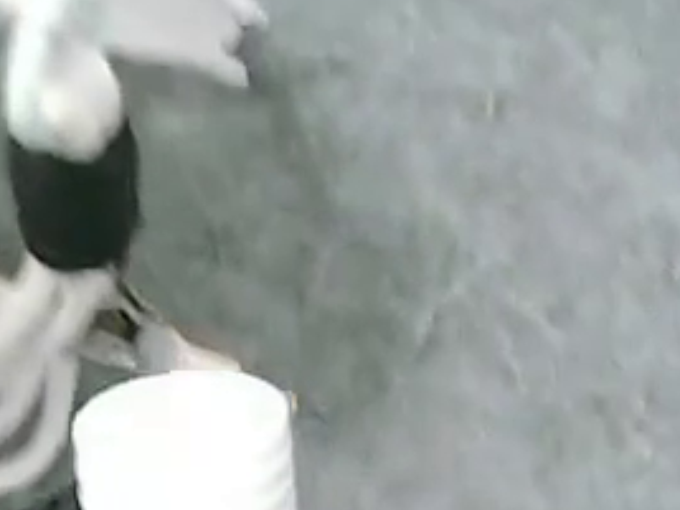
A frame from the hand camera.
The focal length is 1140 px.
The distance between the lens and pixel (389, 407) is 11 in.
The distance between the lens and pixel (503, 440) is 11 in.
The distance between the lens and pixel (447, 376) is 11 in.
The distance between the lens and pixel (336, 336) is 11 in.
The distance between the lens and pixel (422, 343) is 12 in.
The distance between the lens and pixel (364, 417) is 11 in.
